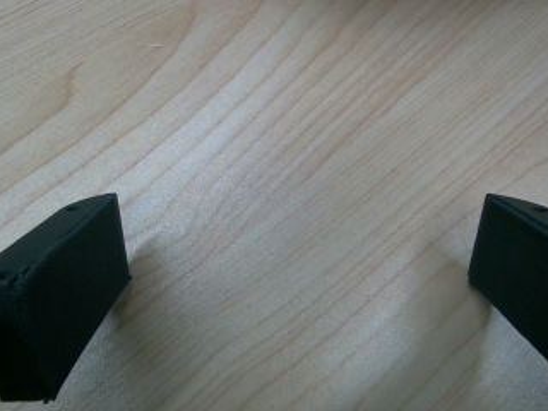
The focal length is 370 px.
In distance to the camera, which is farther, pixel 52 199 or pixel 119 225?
pixel 52 199

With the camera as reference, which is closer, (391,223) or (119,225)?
(119,225)

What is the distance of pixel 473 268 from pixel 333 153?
0.162ft

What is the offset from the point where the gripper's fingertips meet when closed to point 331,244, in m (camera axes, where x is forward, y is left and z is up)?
(-0.011, -0.007, -0.004)

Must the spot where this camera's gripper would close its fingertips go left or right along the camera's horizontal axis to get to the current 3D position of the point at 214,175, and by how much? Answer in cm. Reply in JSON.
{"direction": "left", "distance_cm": 2.6}

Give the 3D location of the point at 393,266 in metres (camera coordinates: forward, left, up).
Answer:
(0.099, -0.032, -0.016)

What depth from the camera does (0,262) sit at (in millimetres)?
59

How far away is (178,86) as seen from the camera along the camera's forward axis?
0.122 metres

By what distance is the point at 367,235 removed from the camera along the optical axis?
103 mm

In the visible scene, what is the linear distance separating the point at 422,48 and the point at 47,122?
12.9cm

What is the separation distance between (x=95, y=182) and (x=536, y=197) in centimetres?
12.9

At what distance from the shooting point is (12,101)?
0.387ft

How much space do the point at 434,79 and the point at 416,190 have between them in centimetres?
4.4

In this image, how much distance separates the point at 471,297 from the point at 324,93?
0.243 feet

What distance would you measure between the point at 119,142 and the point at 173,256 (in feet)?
0.135

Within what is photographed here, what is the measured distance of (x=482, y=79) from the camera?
126mm

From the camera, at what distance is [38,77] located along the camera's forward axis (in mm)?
122

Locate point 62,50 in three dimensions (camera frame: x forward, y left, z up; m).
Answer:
(0.127, 0.074, 0.054)

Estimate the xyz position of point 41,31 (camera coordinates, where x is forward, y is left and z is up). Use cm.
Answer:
(13.1, 8.4, 6.3)

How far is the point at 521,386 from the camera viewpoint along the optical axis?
0.088 metres

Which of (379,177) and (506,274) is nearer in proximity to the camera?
(506,274)

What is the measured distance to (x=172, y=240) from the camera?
101 millimetres

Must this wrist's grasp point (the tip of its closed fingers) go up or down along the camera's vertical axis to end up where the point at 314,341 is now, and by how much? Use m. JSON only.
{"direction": "down", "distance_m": 0.027}

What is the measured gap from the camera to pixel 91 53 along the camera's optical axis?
0.416 feet

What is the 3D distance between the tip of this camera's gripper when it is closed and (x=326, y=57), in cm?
6.1
